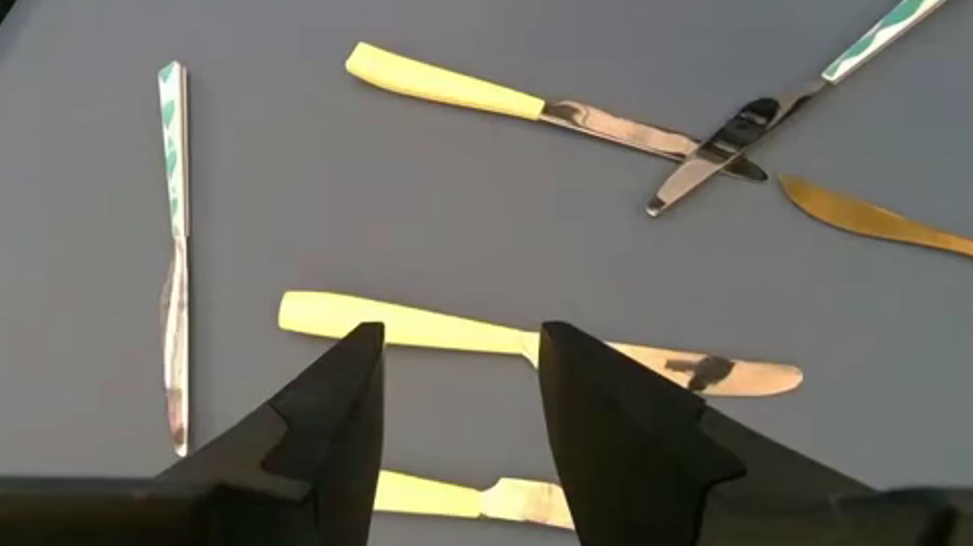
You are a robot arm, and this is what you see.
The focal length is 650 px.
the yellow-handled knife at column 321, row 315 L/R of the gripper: left
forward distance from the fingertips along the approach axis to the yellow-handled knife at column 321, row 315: 6.4 inches
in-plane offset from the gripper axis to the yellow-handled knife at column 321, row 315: left by 1.8 inches; down by 3.0 inches
